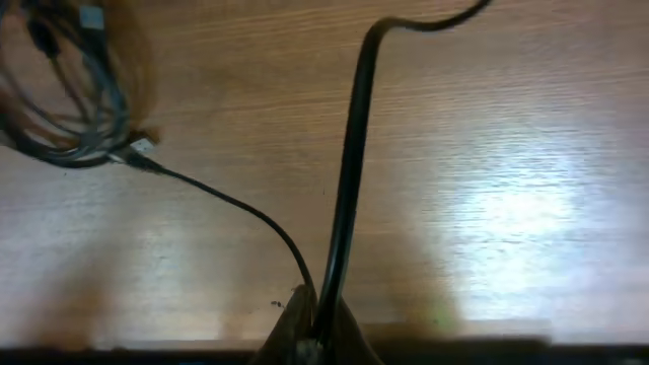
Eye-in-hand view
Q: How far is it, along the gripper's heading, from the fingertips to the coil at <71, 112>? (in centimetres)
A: 16.8
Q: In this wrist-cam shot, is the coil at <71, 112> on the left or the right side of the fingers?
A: left
